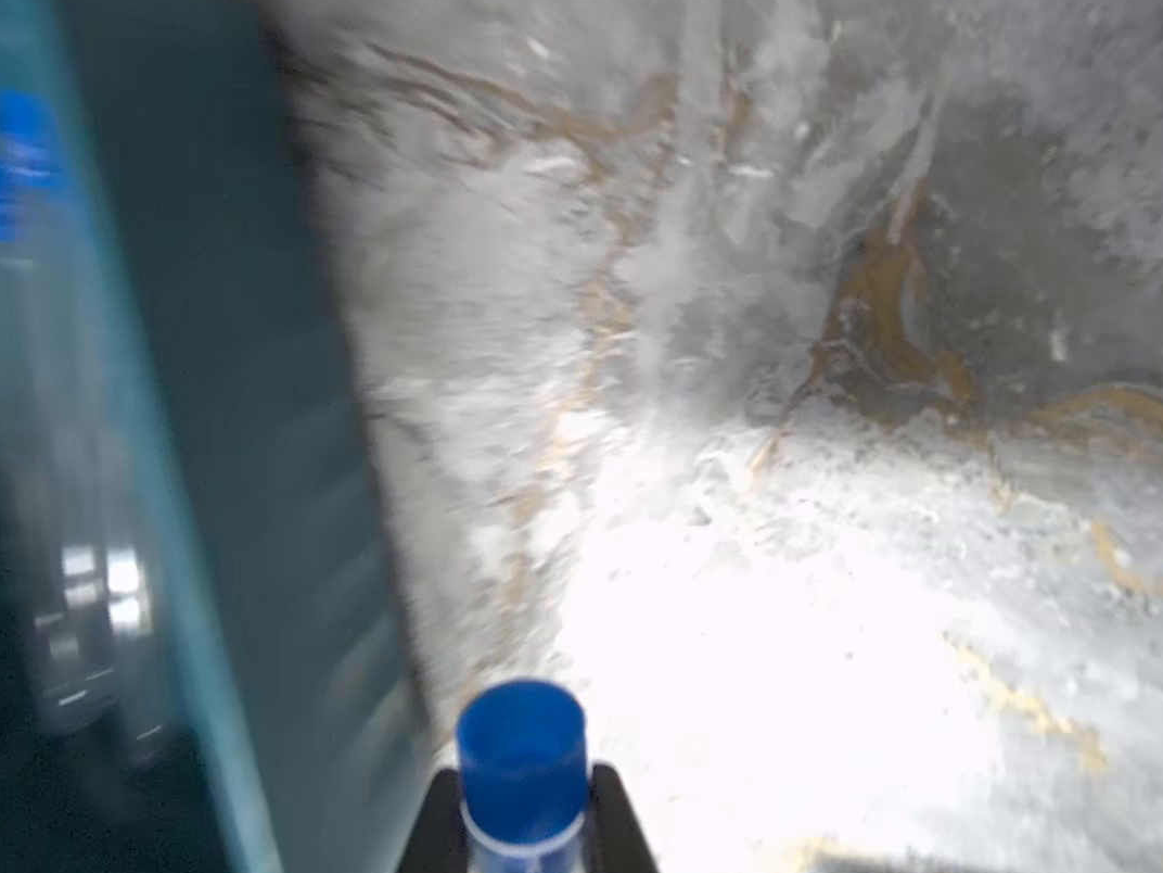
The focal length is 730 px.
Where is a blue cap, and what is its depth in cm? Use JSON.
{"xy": [523, 725], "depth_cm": 8.3}
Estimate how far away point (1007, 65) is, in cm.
11.1
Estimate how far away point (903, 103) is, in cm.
11.7
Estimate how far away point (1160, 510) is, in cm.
11.5
